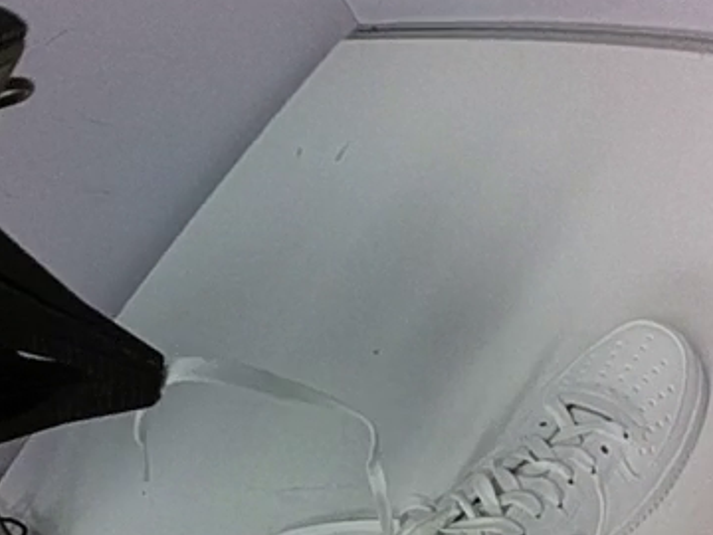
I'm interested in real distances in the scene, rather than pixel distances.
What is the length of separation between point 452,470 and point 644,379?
0.144 meters

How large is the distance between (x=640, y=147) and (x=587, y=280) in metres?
0.134

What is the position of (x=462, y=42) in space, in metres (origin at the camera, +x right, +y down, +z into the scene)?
(0.118, -0.249, 0.724)

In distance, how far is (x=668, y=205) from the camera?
465mm

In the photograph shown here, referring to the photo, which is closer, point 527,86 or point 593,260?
point 593,260

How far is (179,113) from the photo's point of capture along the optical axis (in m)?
0.767

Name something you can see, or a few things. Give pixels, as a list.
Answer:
- held lace [278,387]

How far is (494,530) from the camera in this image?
0.899 feet

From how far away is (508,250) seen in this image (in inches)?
20.24

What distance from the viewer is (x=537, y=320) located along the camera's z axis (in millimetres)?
461

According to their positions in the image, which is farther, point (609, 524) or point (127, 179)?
point (127, 179)

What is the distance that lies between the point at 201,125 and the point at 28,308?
63.4 cm

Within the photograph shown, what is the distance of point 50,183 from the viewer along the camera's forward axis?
0.669 meters

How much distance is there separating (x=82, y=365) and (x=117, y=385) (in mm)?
13

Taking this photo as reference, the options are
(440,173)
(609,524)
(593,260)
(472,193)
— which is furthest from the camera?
(440,173)

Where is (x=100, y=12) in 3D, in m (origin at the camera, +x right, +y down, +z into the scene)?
(-0.273, -0.282, 0.674)

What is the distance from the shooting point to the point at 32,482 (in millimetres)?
623

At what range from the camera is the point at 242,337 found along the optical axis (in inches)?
23.57
